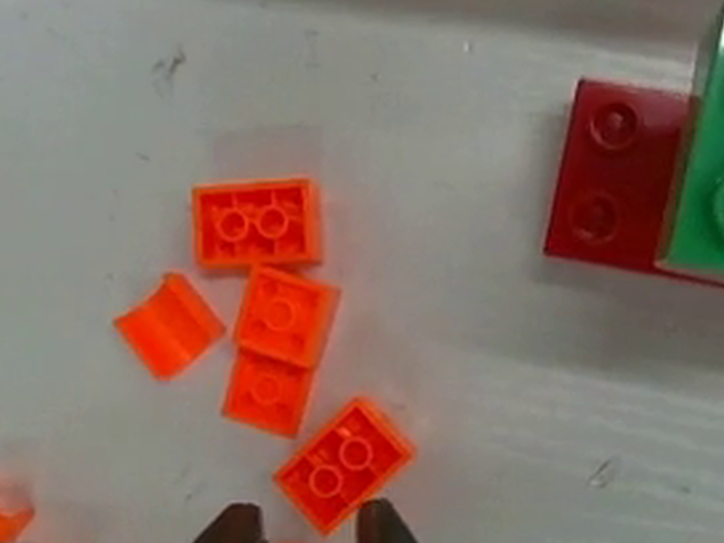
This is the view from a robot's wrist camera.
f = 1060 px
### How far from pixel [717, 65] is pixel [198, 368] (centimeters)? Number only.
12.7

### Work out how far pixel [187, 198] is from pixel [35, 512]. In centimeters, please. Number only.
7.6

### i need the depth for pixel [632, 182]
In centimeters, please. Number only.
18.4

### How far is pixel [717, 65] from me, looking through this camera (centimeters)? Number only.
12.8

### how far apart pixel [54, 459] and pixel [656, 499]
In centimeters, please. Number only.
12.6

